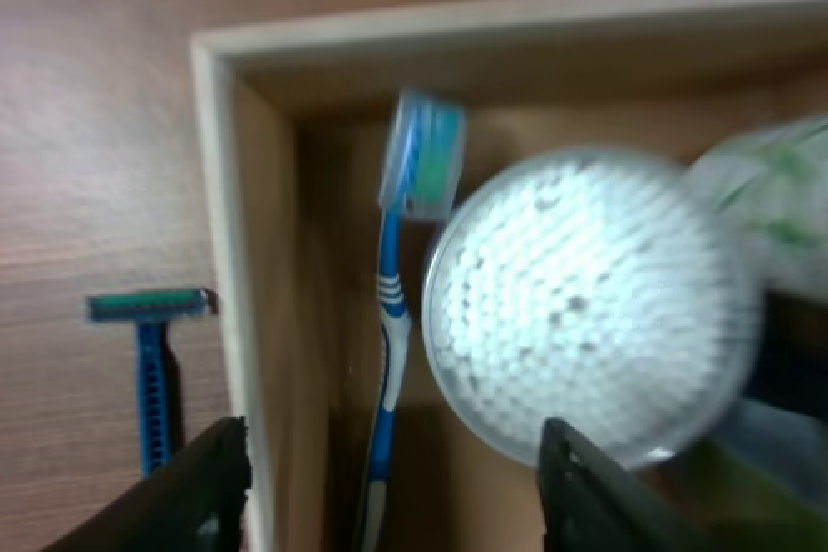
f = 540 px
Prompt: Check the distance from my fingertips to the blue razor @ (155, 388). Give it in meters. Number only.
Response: 0.159

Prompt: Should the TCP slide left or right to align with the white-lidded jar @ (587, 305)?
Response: right

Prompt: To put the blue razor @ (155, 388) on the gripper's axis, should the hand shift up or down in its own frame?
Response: down

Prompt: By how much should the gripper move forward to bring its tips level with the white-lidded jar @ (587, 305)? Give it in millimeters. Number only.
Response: 44

